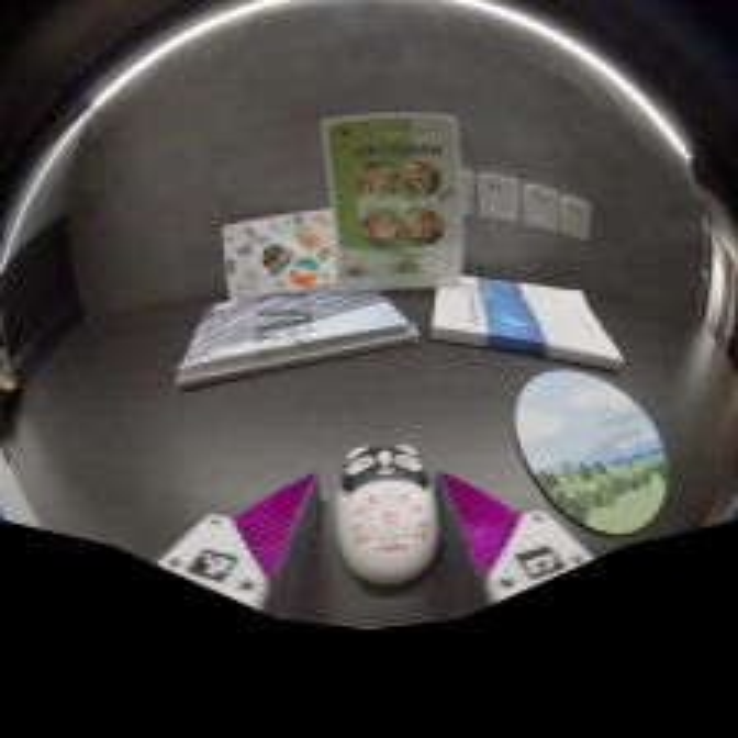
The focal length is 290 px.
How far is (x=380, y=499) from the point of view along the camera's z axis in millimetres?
127

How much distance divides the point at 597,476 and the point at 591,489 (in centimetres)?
1.8

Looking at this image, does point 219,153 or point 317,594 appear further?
point 219,153

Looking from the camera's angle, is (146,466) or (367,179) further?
(367,179)

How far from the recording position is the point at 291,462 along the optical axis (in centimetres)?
21.7

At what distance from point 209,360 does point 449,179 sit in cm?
43.4

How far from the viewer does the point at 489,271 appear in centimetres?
53.3

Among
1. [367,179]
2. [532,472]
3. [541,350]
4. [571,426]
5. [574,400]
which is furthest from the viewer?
[367,179]

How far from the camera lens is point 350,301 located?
0.44 meters

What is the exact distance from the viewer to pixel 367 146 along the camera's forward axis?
0.35 metres

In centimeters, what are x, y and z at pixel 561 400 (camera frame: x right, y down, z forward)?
(20.8, 3.5, 26.0)

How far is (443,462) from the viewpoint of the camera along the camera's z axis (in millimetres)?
214

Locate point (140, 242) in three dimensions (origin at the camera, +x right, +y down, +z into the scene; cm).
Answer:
(-55.0, -30.2, 46.4)

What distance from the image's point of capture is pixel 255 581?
6.1 centimetres

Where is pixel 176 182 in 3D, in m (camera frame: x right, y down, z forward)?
(-0.411, -0.394, 0.401)

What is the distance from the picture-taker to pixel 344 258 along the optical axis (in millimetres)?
458

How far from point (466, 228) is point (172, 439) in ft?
1.87

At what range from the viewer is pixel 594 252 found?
1.567 ft

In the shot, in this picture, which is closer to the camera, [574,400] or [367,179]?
[574,400]

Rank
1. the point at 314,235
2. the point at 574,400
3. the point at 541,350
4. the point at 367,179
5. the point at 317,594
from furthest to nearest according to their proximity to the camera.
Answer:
the point at 314,235, the point at 367,179, the point at 541,350, the point at 574,400, the point at 317,594

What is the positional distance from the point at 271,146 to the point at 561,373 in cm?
59.9

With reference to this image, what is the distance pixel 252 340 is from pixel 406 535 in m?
0.31

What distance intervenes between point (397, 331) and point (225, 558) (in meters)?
0.31
